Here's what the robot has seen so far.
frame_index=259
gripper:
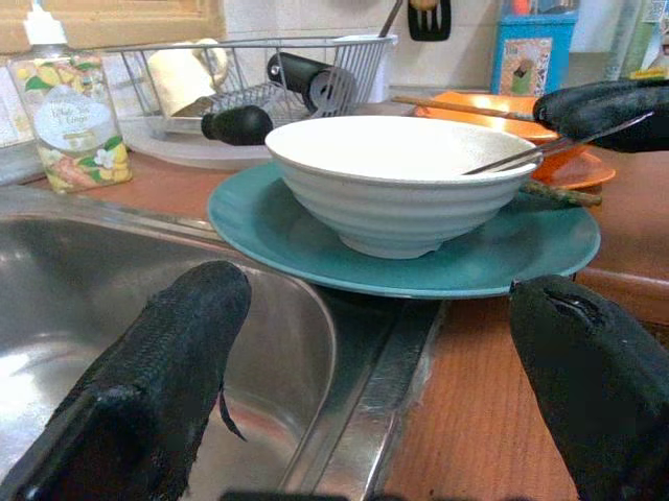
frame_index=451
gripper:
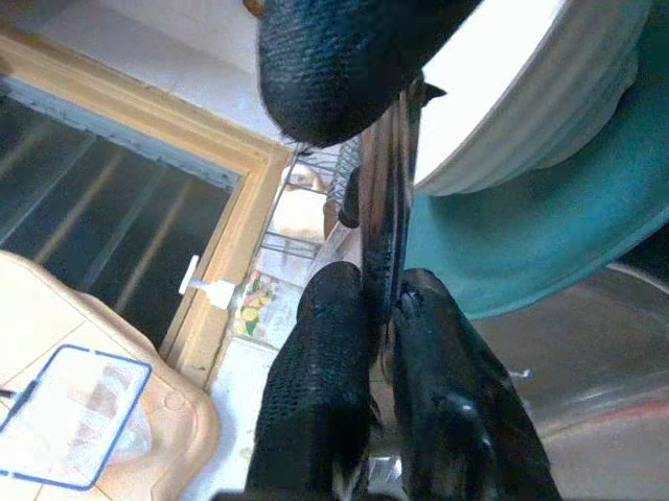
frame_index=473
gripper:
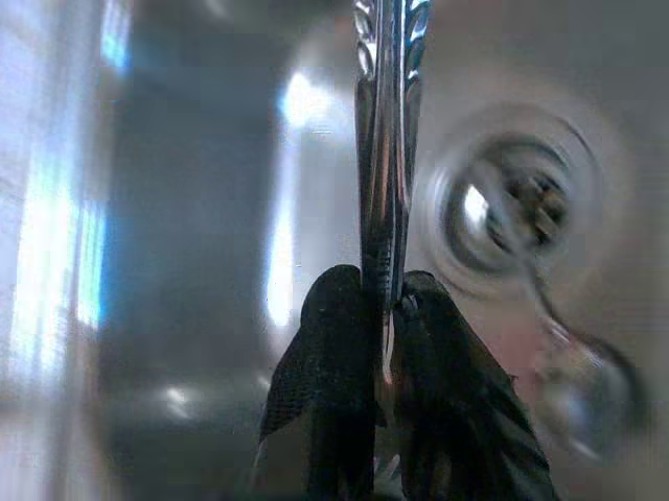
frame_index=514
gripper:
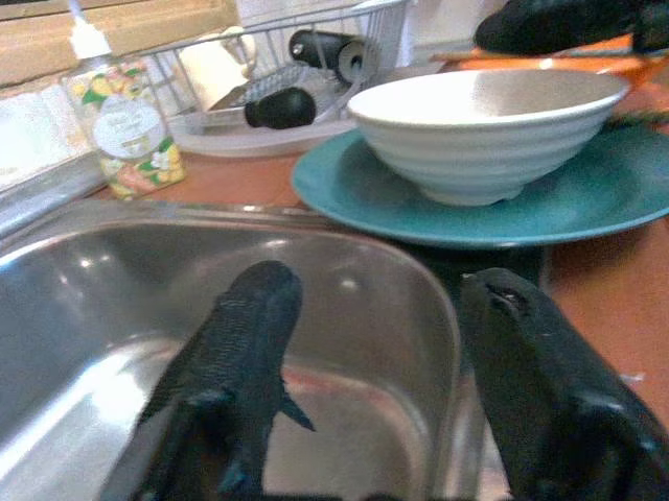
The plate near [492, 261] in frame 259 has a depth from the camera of 25 cm.
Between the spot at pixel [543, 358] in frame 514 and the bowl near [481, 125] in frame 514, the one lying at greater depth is the bowl near [481, 125] in frame 514.
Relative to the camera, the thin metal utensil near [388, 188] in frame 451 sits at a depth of 8 cm.
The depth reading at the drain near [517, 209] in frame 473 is 22 cm.
